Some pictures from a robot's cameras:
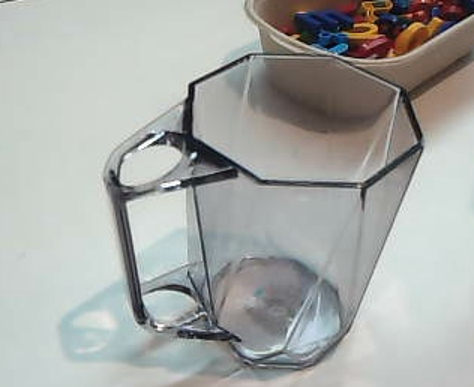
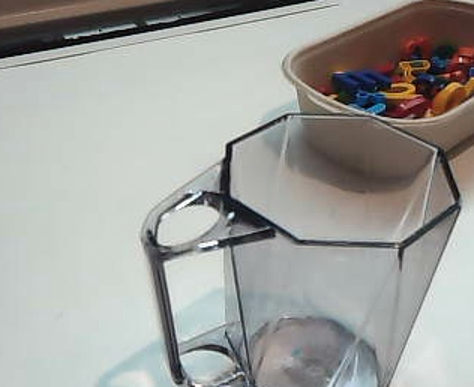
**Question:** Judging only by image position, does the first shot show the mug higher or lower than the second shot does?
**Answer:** higher

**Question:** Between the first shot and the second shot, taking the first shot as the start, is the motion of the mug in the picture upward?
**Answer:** no

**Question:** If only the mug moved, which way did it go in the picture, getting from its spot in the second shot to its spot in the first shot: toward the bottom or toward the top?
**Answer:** toward the top

